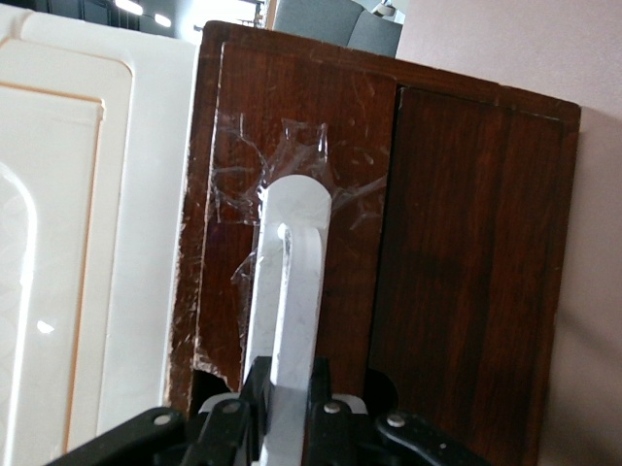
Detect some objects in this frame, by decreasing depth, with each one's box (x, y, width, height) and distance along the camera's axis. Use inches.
- gray sofa: [274, 0, 127, 57], 49.6 in
- dark brown wooden cabinet: [168, 23, 411, 442], 7.8 in

